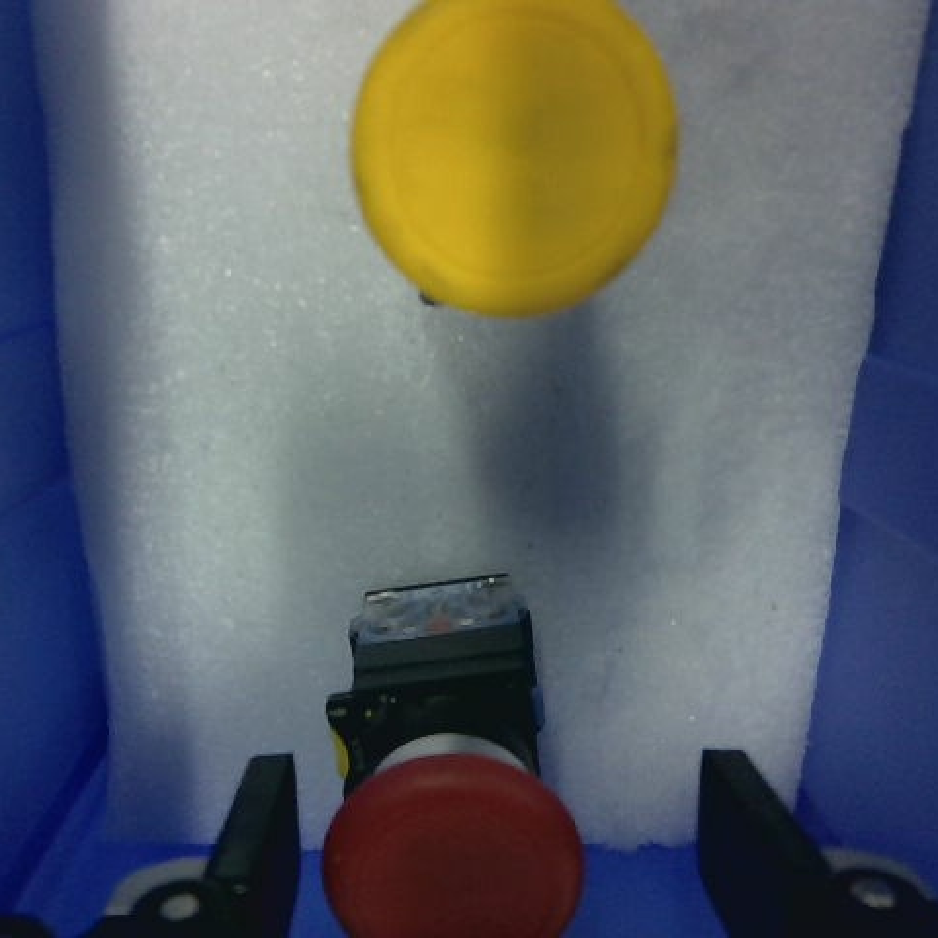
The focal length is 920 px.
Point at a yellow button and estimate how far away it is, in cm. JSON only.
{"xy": [516, 126], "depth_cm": 10.2}
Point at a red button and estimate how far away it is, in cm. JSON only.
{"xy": [450, 845], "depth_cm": 14.4}
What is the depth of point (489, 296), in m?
0.11
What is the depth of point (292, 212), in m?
0.19
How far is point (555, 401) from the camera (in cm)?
19.8
